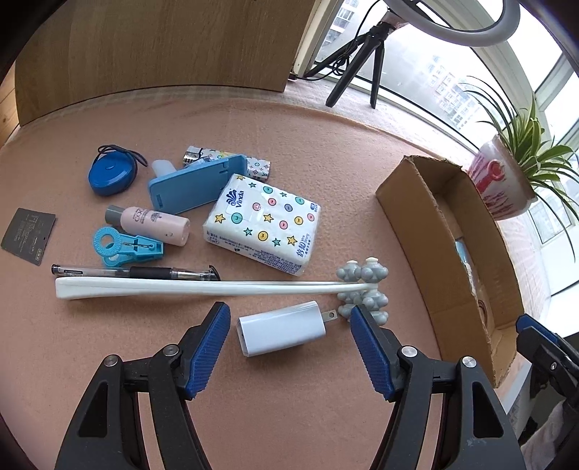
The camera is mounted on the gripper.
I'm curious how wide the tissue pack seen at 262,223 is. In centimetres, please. 7.2 centimetres
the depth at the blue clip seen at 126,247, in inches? 4.6 inches
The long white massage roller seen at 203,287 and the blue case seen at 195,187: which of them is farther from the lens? the blue case
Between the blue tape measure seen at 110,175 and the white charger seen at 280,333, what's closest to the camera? the white charger
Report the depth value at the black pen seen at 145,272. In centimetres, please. 12.3 centimetres
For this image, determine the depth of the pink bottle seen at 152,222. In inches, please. 5.1 inches
